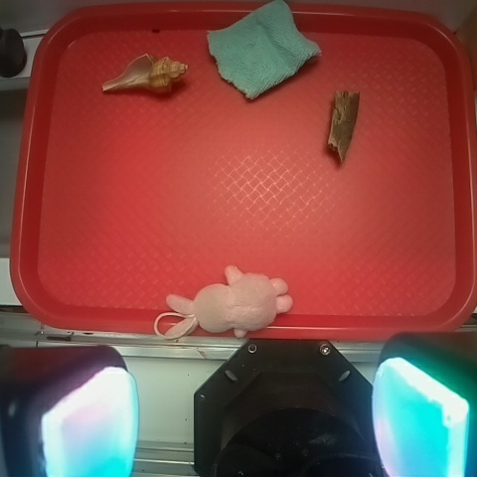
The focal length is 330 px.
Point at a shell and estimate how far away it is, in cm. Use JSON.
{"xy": [149, 74], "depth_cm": 28.8}
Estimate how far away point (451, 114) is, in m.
0.30
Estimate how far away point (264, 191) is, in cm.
29.8
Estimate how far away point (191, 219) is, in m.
0.30
